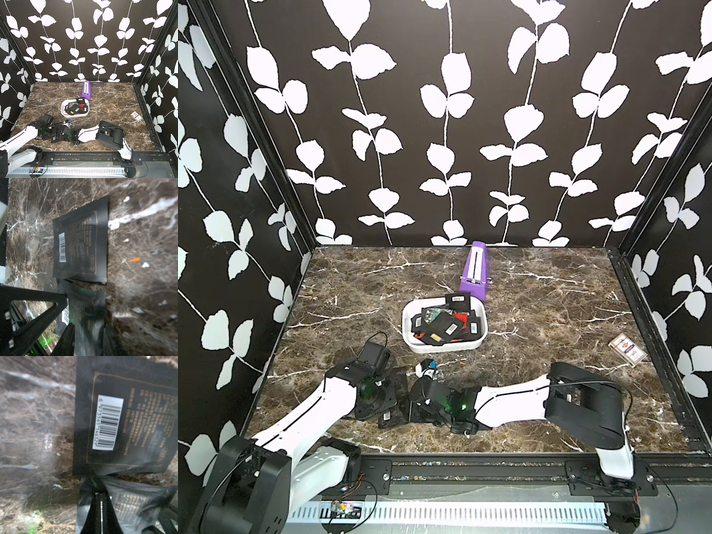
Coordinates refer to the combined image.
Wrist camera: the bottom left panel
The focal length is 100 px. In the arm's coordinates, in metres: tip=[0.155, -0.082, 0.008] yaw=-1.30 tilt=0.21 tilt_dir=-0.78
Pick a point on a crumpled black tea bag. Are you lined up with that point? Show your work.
Crumpled black tea bag: pixel (139, 502)
Spot straight below the gripper: (102, 497)
Gap right in the picture ≈ 0.039 m
Gap up in the picture ≈ -0.011 m
Picture right, in the arm's axes = (cos(yaw), sin(yaw)) = (cos(-1.30), sin(-1.30)) = (0.267, -0.964)
Picture up, in the arm's axes = (-sin(yaw), cos(yaw)) = (0.964, 0.267)
Move = gap right × picture right + gap up × picture up = 0.039 × (0.267, -0.964) + (-0.011) × (0.964, 0.267) = (0.000, -0.041) m
Goal = tip + move = (0.155, -0.082) + (0.000, -0.041) = (0.155, -0.123) m
Length of the move = √(0.000² + (-0.041)²) = 0.041 m
Lined up (within 0.02 m)? 0.041 ≥ 0.02, so no
